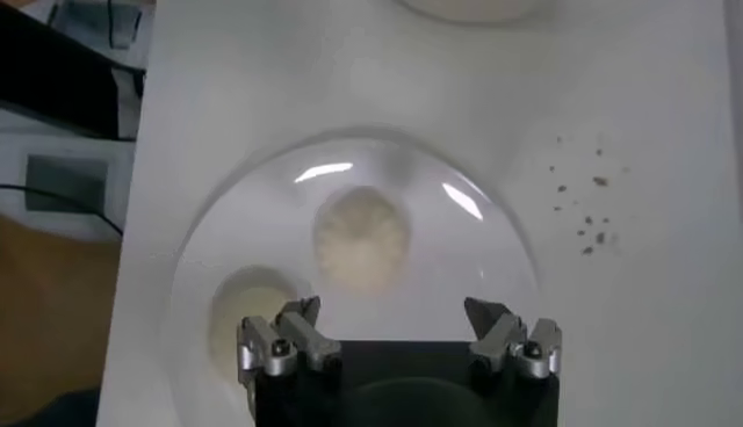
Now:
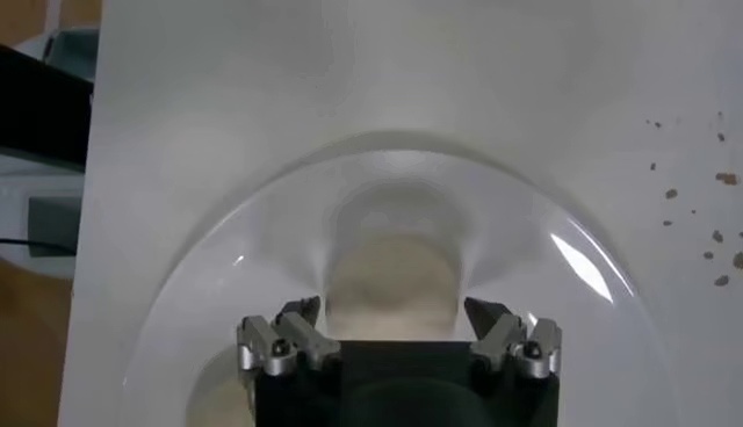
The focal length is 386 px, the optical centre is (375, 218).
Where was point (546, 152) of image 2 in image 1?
[479, 152]
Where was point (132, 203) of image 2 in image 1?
[172, 163]
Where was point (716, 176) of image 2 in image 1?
[593, 179]
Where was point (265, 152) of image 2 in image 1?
[275, 134]
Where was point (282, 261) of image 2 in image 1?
[284, 213]
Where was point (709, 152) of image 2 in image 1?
[591, 162]
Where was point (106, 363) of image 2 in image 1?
[148, 278]
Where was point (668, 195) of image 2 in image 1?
[559, 189]
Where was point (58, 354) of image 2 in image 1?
[41, 306]
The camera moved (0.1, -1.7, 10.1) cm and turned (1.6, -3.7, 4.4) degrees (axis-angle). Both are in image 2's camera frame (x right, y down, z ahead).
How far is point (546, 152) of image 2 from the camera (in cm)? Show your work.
Match in image 1: (479, 152)
Lens distortion: small
With the camera's turn undone = (479, 152) rotated by (-1.6, 3.7, -4.4) degrees = (501, 153)
Shift in x = 501 - 546 = -45 px
Pixels from centre = 501 - 375 = 126 px
Depth = (focal length · move right - pixels from centre · move ahead) / shift = (386 · 0.1 - 126 · 10.1) / (-45) = (38.6 - 1272.6) / (-45) = -1234 / (-45) = 27.4 cm
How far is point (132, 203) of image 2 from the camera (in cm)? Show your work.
Match in image 1: (172, 163)
Lens distortion: small
With the camera's turn undone = (172, 163) rotated by (-1.6, 3.7, -4.4) degrees = (200, 190)
Shift in x = 200 - 132 = 68 px
Pixels from centre = 200 - 375 = -175 px
Depth = (focal length · move right - pixels from centre · move ahead) / shift = (386 · 0.1 - (-175) · 10.1) / 68 = (38.6 - (-1767.5)) / 68 = 1806.1 / 68 = 26.6 cm
